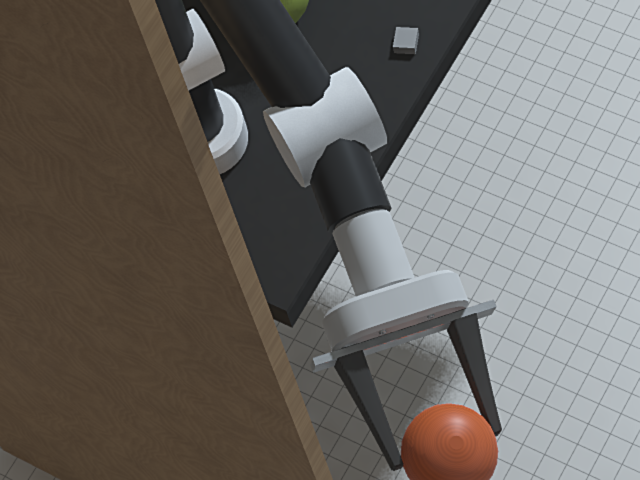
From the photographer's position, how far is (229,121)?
5.734ft

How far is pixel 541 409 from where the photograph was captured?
2475 millimetres

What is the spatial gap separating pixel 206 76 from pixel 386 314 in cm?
43.2

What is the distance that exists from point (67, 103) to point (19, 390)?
87.5 centimetres

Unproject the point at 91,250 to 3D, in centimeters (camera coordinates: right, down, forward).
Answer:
(-19.2, 0.9, 166.4)

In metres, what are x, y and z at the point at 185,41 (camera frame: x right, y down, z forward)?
(-0.110, -0.162, 1.621)

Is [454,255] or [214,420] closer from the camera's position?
[214,420]

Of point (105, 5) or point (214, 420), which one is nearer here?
point (105, 5)

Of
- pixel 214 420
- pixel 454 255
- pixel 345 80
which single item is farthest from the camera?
pixel 454 255

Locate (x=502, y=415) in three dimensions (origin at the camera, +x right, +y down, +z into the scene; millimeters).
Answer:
(228, 220, 2479)

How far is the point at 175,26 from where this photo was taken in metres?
1.599

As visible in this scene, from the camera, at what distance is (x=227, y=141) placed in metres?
1.738

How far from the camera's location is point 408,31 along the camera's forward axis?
1796 mm

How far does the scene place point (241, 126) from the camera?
1.748 meters

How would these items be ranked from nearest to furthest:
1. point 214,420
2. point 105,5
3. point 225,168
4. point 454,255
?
point 105,5 < point 225,168 < point 214,420 < point 454,255

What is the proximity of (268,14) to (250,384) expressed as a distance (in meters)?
0.510

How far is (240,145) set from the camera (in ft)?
5.753

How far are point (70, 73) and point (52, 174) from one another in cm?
20.8

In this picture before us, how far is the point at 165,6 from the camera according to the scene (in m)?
1.574

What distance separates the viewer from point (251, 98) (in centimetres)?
179.8

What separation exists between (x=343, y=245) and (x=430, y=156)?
4.473 feet

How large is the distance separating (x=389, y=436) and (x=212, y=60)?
18.59 inches

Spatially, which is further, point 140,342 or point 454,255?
point 454,255
